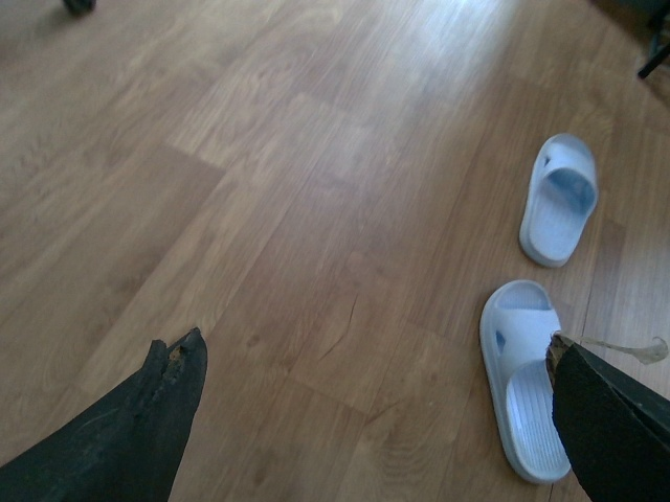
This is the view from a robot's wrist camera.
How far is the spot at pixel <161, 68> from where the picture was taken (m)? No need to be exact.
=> 0.67
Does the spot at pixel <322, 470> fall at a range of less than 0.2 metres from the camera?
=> nope
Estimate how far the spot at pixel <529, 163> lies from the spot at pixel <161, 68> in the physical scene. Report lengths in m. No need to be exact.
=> 0.61
